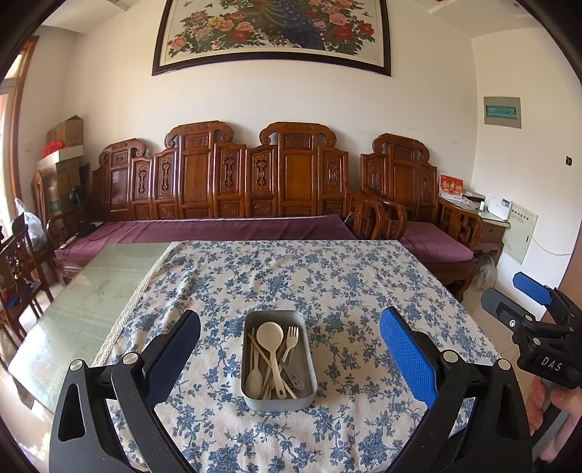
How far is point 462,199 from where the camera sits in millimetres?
1504

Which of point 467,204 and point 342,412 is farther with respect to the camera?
point 467,204

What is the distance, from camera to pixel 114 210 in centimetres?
138.9

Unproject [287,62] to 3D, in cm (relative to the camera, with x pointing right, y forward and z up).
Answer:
(-2.2, 118.2, 131.0)

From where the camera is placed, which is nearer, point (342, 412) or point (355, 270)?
point (342, 412)

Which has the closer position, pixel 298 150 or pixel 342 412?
pixel 342 412

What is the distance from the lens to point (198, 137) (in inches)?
52.30

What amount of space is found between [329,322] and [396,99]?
1.71 metres

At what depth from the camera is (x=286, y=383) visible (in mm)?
351

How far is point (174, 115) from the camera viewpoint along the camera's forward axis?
127.1 cm

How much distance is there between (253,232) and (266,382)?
0.97 meters

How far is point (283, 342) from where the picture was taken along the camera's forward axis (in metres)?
0.44

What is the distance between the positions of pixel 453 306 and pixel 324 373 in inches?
18.28

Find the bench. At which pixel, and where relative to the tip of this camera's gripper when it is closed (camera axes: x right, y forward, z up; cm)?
(303, 228), offset (7.6, 118.3, 14.9)

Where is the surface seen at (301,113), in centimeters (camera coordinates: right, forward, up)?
(7.2, 136.0, 93.6)

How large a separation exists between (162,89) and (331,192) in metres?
1.53

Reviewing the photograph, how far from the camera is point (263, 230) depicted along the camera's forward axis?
1280 millimetres

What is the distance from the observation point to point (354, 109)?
1.36 metres
